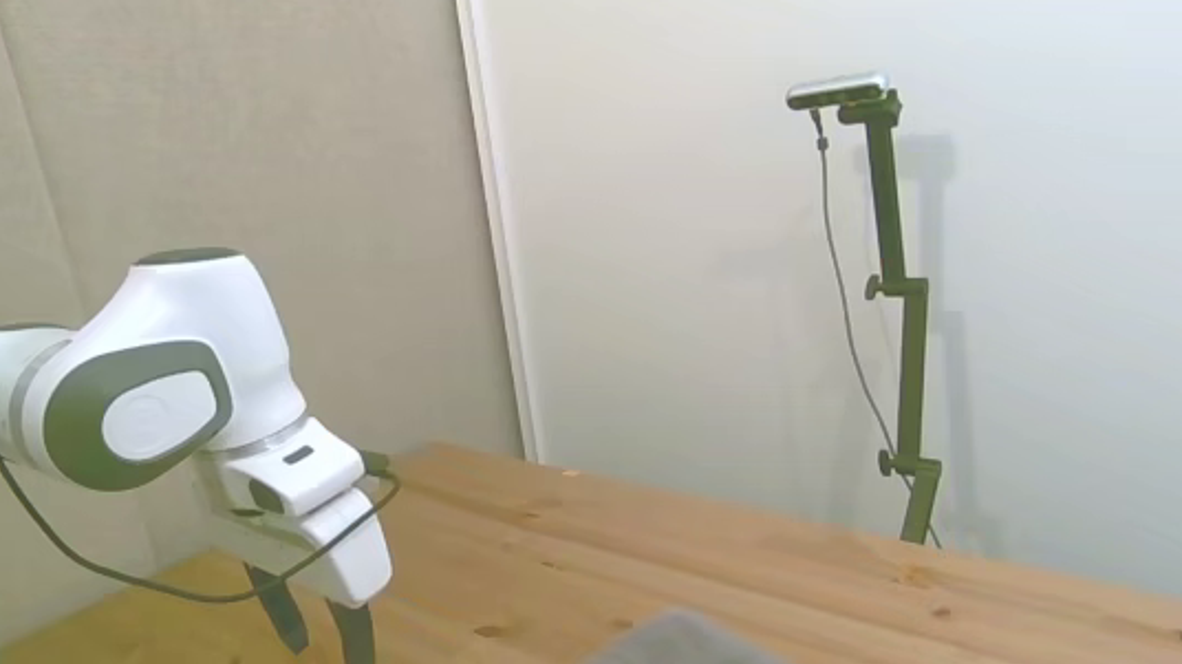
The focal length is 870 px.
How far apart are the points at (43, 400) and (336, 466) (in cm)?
18.1
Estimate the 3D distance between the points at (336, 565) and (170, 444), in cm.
13.6
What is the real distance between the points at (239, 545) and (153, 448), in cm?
18.9
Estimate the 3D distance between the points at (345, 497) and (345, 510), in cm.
1.1
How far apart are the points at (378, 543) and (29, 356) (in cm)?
25.3
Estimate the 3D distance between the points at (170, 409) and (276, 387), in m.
0.087
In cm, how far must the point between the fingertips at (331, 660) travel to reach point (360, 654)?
5.8
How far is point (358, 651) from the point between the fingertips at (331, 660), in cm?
6.0
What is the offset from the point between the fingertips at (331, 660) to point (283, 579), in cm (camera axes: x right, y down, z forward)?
-4.2, -6.5, 0.7
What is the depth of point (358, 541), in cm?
59.8
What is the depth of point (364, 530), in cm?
60.2
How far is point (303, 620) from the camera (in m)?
0.731
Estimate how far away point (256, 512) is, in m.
0.624
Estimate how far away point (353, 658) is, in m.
0.659
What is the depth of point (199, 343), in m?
0.552
